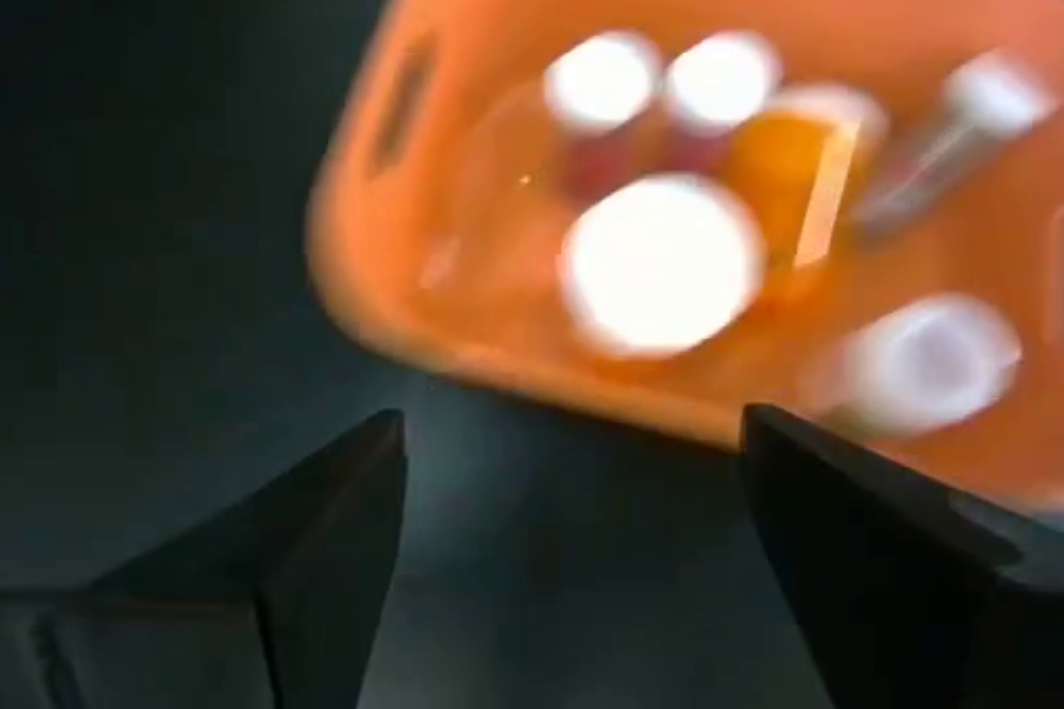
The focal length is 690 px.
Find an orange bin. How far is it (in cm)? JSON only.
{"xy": [875, 17], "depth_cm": 19.7}
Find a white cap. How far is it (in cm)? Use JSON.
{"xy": [665, 249], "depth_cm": 17.2}
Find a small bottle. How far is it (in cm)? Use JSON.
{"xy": [722, 78], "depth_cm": 19.5}
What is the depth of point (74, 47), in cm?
26.9
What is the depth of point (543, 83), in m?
0.247
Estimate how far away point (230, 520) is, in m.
0.071
